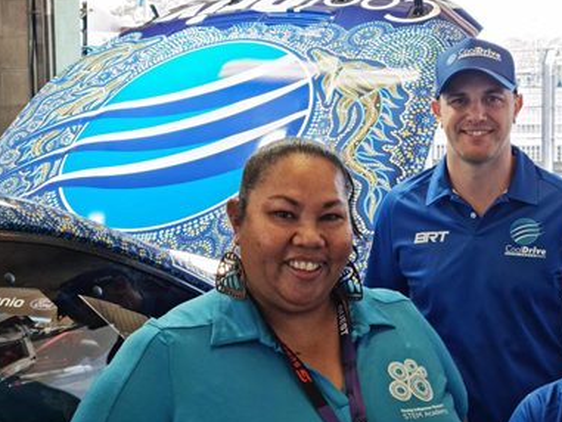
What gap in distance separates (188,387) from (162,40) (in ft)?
10.5

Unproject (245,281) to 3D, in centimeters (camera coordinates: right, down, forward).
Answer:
(-6, 11, 150)

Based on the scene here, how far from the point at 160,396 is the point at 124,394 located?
0.05 meters

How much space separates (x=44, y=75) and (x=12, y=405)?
5466mm

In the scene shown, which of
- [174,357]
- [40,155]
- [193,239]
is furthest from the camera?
[40,155]

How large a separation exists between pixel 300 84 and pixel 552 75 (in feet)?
15.7

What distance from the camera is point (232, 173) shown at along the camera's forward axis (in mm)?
3481

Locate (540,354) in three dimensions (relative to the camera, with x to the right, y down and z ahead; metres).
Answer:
(0.59, 0.33, 2.01)

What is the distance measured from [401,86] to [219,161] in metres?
0.78

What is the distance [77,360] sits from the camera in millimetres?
1762

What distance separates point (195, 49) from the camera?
4.13 meters

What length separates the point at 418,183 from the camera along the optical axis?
2.29 m

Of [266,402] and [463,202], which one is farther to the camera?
[463,202]

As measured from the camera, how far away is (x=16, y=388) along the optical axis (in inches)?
64.3

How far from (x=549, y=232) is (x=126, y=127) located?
229 centimetres

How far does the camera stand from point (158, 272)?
1.94 m

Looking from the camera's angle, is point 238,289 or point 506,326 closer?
point 238,289

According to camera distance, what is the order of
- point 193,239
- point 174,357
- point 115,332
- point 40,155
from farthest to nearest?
point 40,155, point 193,239, point 115,332, point 174,357

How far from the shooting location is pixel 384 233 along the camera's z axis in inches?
89.1

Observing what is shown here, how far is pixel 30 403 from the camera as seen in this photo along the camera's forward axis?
1.65 metres

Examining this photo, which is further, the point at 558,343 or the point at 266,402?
the point at 558,343

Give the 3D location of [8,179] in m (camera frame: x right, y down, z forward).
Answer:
(-1.14, -0.14, 3.90)

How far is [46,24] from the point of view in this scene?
6.71 m
